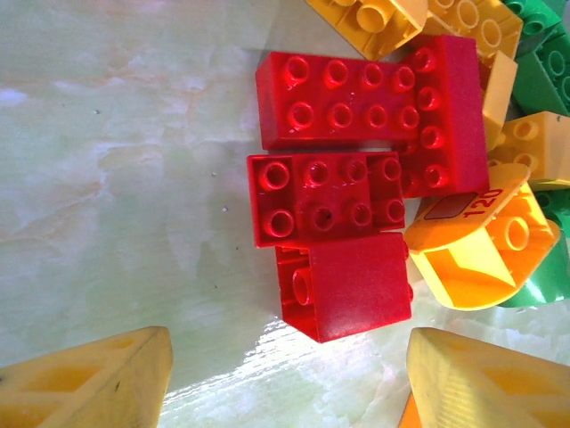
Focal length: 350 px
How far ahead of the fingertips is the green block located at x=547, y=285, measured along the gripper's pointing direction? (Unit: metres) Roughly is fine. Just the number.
0.06

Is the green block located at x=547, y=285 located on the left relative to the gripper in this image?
No.

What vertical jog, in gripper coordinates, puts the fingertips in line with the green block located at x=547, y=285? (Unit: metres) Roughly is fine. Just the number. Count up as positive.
-0.03

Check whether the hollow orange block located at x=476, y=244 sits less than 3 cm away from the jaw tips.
No.

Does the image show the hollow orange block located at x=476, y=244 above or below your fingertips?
Above.

